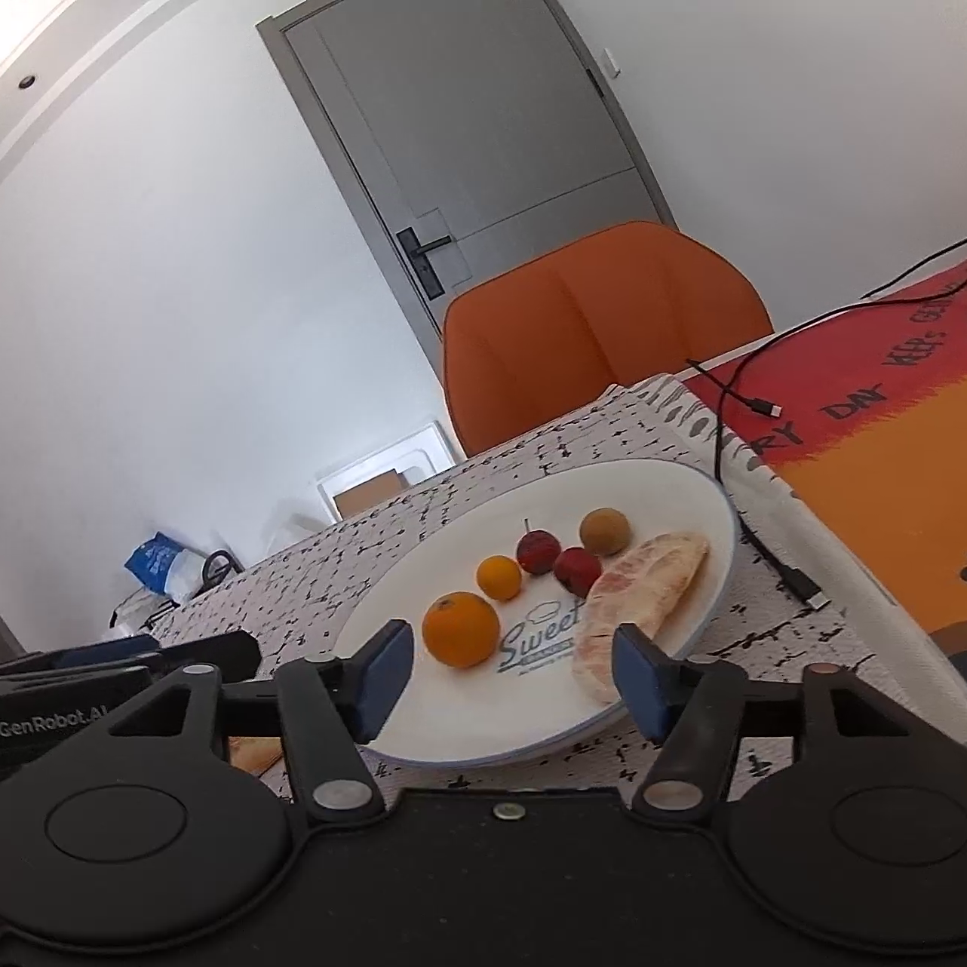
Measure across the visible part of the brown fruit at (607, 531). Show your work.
Physical size ≈ 2.7 cm
Edges: (580, 539), (631, 525)
Size in the image = sqrt((631 - 580)^2 + (539 - 525)^2) = 53 px
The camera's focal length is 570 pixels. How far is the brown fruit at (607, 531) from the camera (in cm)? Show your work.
Distance = focal length * physical size / size in the image = 570 * 2.7 / 53 = 29.0 cm
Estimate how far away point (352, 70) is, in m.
1.315
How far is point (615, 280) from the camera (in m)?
0.776
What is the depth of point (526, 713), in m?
0.222
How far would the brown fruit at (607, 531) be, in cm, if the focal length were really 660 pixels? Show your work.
Distance = focal length * physical size / size in the image = 660 * 2.7 / 53 = 33.6 cm
